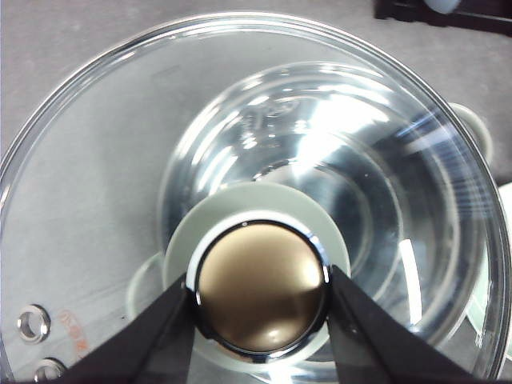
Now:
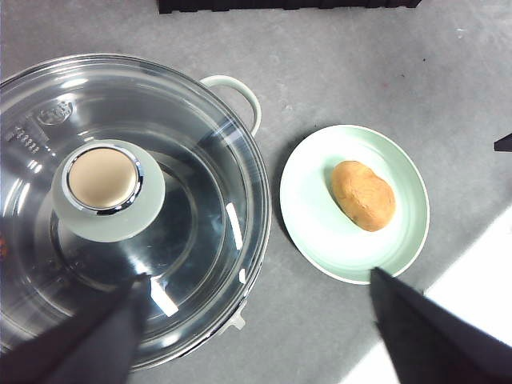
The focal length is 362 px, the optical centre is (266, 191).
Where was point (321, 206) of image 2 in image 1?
hidden
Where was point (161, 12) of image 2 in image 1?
[375, 17]
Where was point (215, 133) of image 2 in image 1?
[434, 165]
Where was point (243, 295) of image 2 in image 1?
hidden
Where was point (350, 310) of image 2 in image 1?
out of view
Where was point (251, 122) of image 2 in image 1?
hidden
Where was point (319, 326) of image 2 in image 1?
out of view
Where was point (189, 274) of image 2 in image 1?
hidden
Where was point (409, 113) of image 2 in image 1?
out of view
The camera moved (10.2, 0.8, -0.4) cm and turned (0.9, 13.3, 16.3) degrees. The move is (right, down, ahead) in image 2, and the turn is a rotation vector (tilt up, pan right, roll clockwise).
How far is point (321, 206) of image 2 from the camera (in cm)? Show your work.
Match in image 1: hidden, so can't triangulate
Estimated depth ≈ 46.7 cm
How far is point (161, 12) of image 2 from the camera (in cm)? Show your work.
Match in image 1: (375, 17)
Lens distortion: small
Corrected for the turn = (375, 17) rotated by (-0.9, -13.3, -16.3) degrees = (239, 17)
Disparity in x = 239 - 161 = 78 px
Pixels from centre = 239 - 266 = -27 px
Depth = (focal length * move right - pixels from centre * move ahead) / disparity = (362 * 10.2 - (-27) * (-0.4)) / 78 = (3692.4 - 10.8) / 78 = 3681.6 / 78 = 47.2 cm
